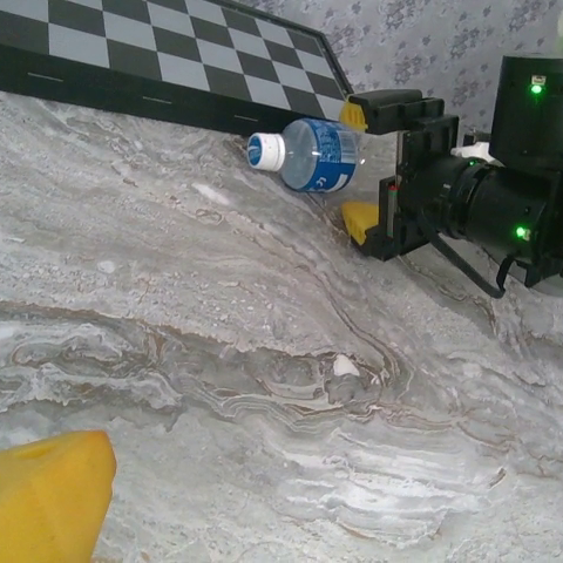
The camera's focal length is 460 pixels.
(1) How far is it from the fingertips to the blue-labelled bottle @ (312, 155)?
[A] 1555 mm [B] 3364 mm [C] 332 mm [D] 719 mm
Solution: [C] 332 mm
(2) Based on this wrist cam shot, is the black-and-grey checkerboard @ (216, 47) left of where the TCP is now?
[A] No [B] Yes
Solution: [B] Yes
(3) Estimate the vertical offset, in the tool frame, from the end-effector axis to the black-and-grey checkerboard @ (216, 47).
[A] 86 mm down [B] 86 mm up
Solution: [B] 86 mm up
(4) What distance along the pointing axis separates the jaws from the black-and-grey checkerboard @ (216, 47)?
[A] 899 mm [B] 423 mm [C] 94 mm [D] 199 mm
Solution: [B] 423 mm
